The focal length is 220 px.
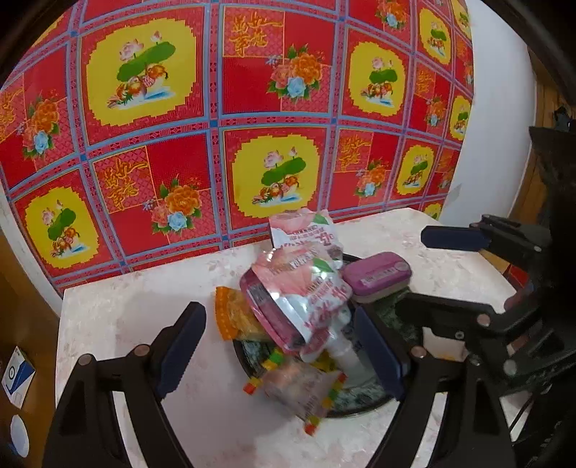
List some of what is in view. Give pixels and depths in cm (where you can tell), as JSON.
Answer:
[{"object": "dark bowl", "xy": [356, 403], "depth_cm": 12.3}, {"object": "purple tin", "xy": [376, 275], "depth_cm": 16.5}, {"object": "clear candy bag", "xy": [299, 392]}, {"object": "orange packet", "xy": [234, 317], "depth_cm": 16.4}, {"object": "blue-white box", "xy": [16, 374]}, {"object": "table", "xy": [126, 317], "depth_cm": 18.3}]

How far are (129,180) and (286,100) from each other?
0.628ft

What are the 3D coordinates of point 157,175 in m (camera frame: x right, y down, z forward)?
(-0.130, -0.074, 0.202)

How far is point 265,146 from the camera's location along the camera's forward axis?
0.764 feet

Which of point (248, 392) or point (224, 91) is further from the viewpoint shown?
point (224, 91)

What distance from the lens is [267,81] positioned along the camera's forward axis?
0.605ft

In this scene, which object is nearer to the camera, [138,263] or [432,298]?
[432,298]

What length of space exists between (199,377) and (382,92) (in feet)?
1.30

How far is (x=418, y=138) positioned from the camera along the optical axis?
30.7 centimetres

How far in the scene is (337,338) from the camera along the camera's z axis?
14.4 cm

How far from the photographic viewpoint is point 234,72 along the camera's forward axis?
0.546 feet

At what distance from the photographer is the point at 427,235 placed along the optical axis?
146mm

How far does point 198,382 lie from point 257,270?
109 millimetres

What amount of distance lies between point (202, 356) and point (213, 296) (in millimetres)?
67

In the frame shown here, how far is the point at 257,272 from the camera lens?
0.434ft

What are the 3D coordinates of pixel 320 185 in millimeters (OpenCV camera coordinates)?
(58, -84, 296)

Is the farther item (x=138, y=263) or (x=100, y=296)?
(x=138, y=263)

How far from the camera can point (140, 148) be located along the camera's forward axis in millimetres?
175
